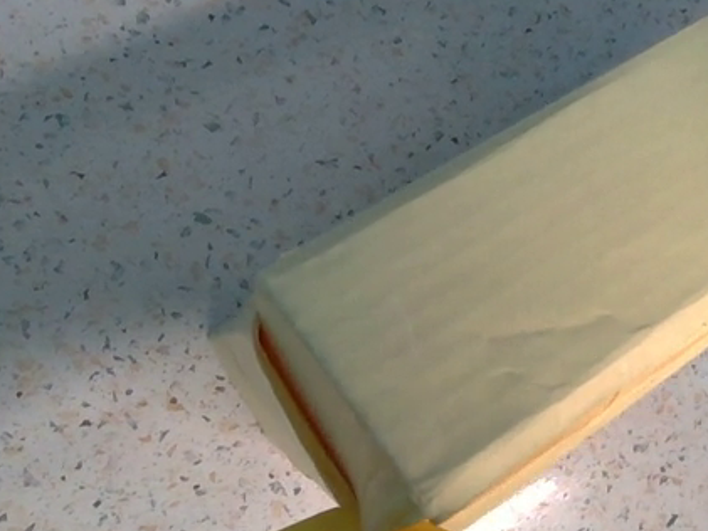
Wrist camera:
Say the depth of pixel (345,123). ~7.8 inches
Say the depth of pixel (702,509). ~8.7 inches
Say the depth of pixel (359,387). ~2.9 inches
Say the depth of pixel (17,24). ~6.9 inches
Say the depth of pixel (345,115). ~7.8 inches
